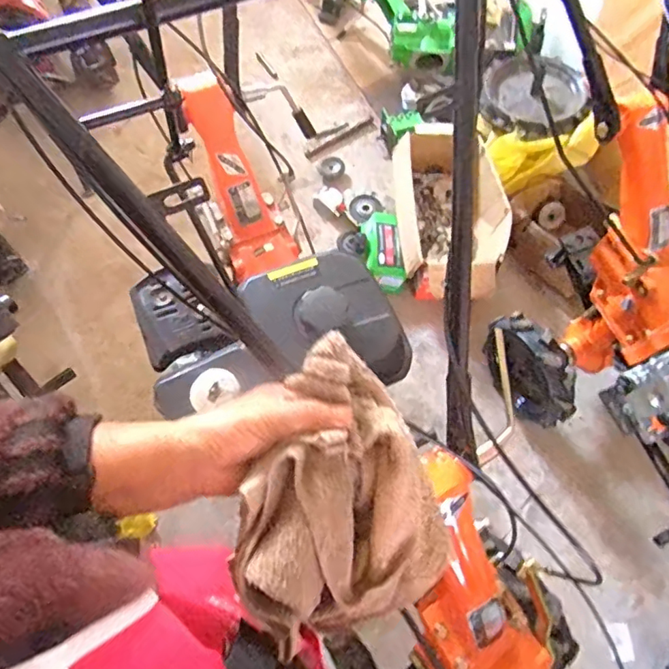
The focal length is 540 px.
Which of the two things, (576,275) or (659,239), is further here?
(576,275)

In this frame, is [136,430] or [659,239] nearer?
[136,430]

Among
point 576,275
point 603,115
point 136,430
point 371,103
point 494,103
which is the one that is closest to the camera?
point 136,430

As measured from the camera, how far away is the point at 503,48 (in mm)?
1785

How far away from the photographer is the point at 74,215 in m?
1.703

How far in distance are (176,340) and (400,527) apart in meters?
0.475

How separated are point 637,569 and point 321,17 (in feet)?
7.336

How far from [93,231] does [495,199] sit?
48.33 inches

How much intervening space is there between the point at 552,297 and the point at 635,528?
69.8 cm

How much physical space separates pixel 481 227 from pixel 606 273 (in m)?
0.598

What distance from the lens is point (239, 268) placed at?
101.3cm

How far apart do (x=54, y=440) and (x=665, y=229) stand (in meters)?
1.156

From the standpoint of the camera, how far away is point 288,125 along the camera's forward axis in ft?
6.411

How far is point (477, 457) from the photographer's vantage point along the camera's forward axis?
28.24 inches

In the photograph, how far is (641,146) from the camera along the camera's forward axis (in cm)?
100.4

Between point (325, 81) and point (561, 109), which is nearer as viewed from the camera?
point (561, 109)

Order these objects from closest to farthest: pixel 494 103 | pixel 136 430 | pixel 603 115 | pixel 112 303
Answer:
pixel 136 430 → pixel 603 115 → pixel 112 303 → pixel 494 103

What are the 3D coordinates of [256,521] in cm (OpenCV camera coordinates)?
(-5.2, 12.4, 35.4)

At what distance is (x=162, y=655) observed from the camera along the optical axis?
25.2 cm

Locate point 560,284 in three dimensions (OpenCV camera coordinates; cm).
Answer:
(70.1, -15.6, 166.2)

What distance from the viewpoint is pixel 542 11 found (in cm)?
182.4

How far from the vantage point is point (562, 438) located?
5.088 ft

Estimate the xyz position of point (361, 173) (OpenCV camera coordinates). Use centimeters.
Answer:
(9.5, -56.8, 188.8)
